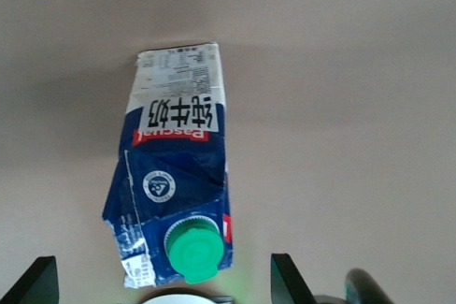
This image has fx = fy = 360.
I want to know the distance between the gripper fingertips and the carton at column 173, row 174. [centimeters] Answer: ~5.1 centimeters
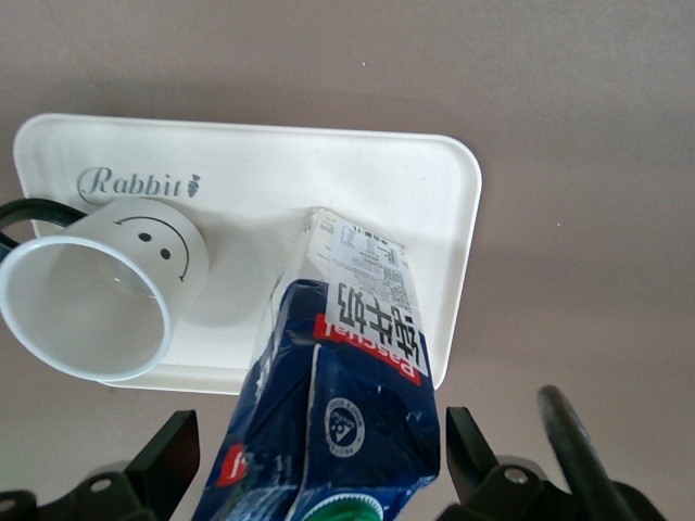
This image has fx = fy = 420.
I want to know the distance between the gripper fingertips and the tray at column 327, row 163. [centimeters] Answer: ~17.1 centimeters
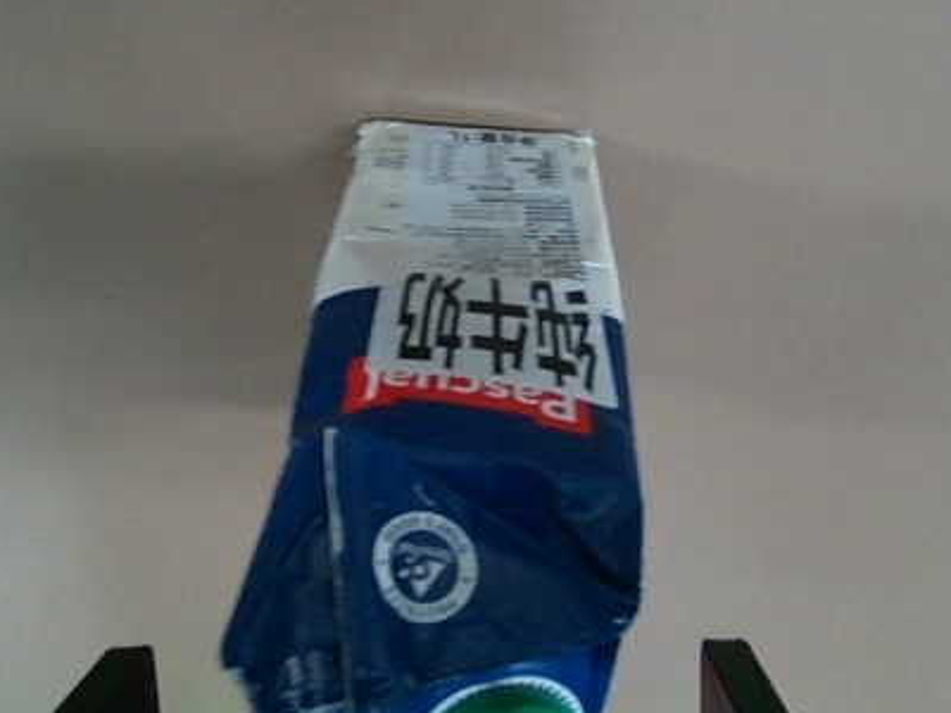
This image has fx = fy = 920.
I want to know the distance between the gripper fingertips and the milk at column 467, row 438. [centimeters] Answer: ~4.0 centimeters
